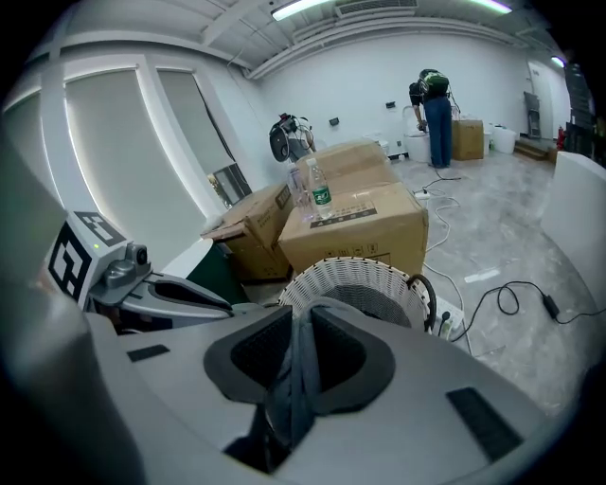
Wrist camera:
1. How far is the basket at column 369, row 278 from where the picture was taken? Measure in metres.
0.419 m
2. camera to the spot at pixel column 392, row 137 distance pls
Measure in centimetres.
207.4 cm
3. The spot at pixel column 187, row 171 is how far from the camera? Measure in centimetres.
98.7 cm
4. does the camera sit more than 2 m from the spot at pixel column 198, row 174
no
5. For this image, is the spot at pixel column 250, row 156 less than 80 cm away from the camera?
no
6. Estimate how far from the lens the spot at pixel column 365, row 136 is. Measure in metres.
2.185 m
